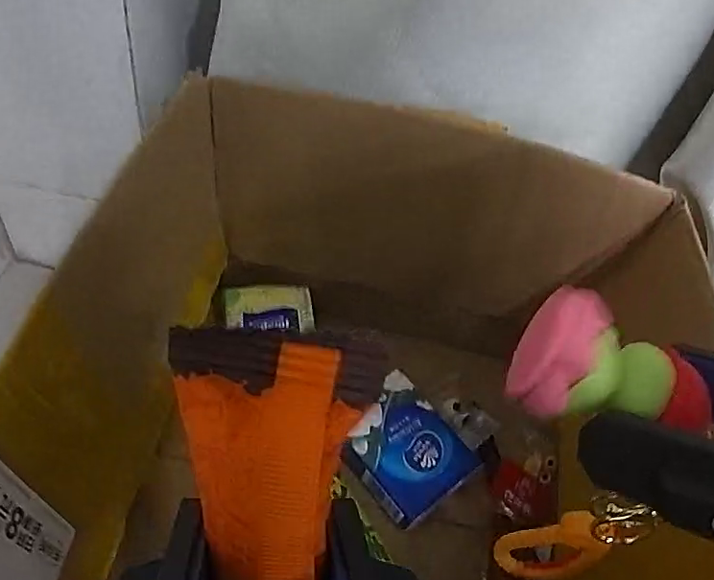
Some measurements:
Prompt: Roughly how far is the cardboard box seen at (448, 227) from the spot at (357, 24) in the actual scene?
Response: About 11.1 centimetres apart.

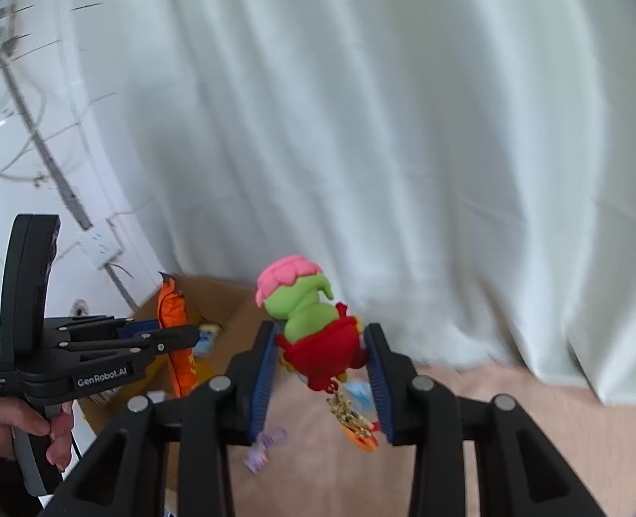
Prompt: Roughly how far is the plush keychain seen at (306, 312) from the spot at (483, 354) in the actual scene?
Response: About 41.6 centimetres apart.

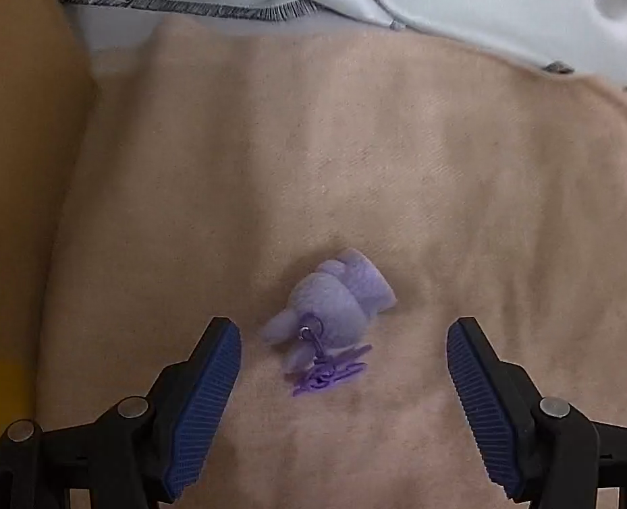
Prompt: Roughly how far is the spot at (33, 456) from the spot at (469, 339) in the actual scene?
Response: About 10.4 centimetres apart.

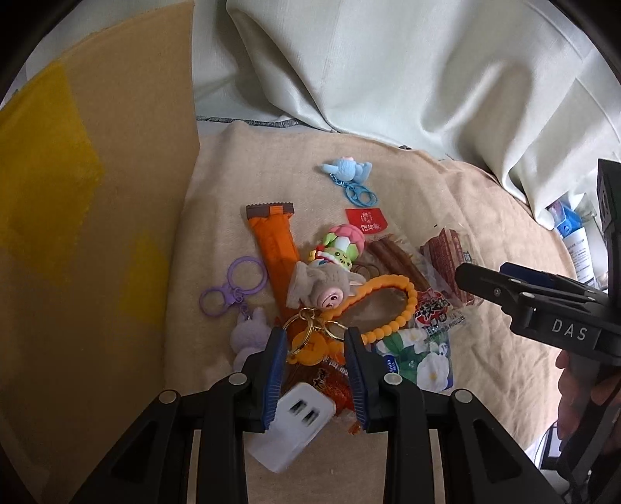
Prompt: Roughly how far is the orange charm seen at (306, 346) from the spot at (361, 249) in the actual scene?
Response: About 9.6 centimetres apart.

